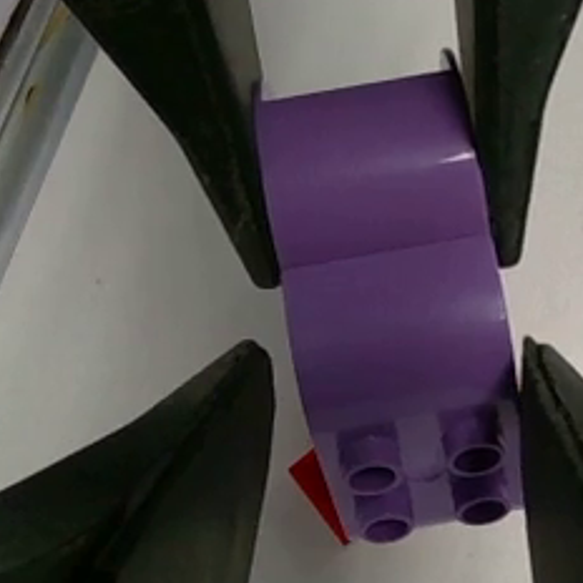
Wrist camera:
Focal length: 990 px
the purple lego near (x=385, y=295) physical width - 1.3 inches
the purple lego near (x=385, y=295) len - 2.8 inches
